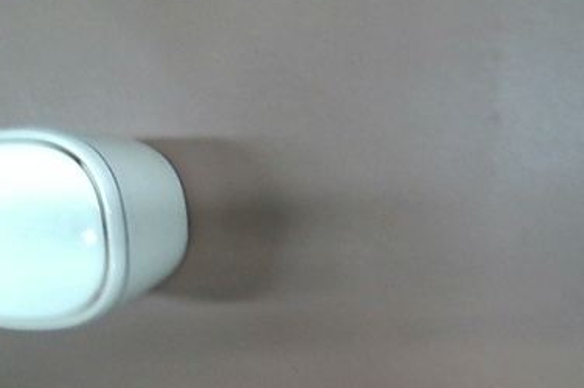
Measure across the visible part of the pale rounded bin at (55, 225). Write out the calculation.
Actual span ≈ 13.1 cm
Edge pixels: (57, 131), (57, 328)
Apparent span = 328 - 131 = 197 px
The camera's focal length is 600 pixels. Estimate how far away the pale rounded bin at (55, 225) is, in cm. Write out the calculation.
Distance = focal length · actual span / apparent span = 600 · 13.1 / 197 = 39.9 cm
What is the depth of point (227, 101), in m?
0.487
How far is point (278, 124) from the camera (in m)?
0.487
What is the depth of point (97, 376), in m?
0.555
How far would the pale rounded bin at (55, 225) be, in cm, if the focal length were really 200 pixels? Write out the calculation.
Distance = focal length · actual span / apparent span = 200 · 13.1 / 197 = 13.3 cm
